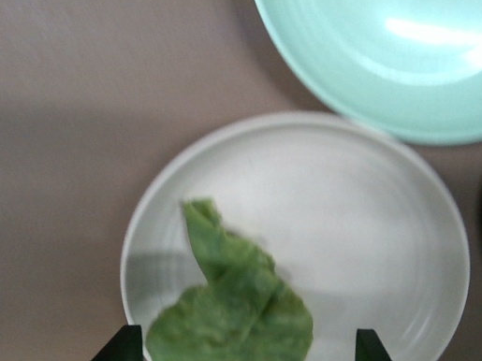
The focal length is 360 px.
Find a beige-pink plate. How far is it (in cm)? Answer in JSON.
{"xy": [382, 262], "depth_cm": 21.9}
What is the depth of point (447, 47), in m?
0.185
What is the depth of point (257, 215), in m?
0.211
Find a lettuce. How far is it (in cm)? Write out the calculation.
Pixel: (233, 339)
Opposite edges: (169, 306), (309, 345)
Size in the image = √((309 − 169)² + (345 − 306)²) = 145 px
Physical size ≈ 9.0 cm
Depth = focal length × physical size / size in the image = 360 × 9.0 / 145 = 22.3 cm
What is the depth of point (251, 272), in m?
0.212
